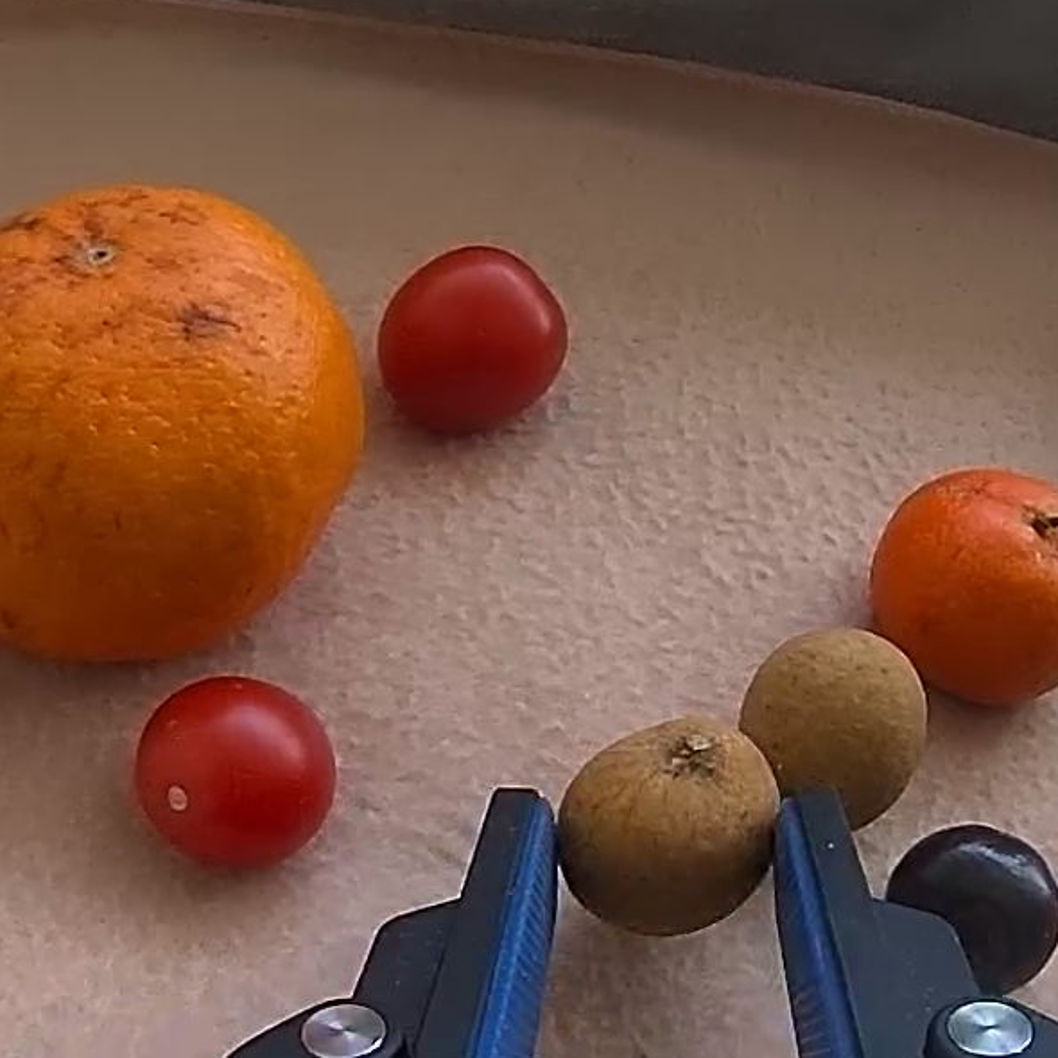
**Question:** If the small red tomato at (472,336) and the brown fruit at (671,815) exchange spots in this image, where does the brown fruit at (671,815) sit relative to the small red tomato at (472,336), right or left?
**Answer:** Left.

**Question:** Printed on a clear overhead transparency and flipped over, which side of the brown fruit at (671,815) would the small red tomato at (472,336) show up on, right or left?
**Answer:** Right.

**Question:** Suppose a person claims the brown fruit at (671,815) is closer to the lens than the small red tomato at (472,336). Is that person wrong or right?
**Answer:** Right.

**Question:** Cropping away the lower part of the picture bit by bit, which of the small red tomato at (472,336) or the brown fruit at (671,815) is the last to remain?
**Answer:** The small red tomato.

